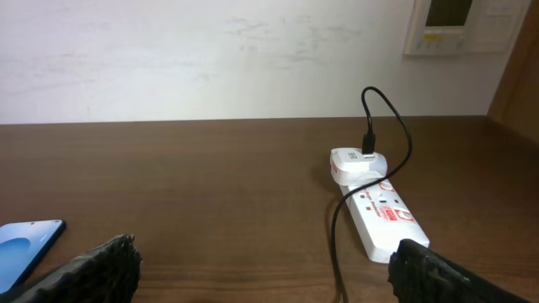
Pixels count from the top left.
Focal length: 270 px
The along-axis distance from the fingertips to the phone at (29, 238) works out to 164 millimeters.
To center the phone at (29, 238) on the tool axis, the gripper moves 271 millimeters left and 147 millimeters down.
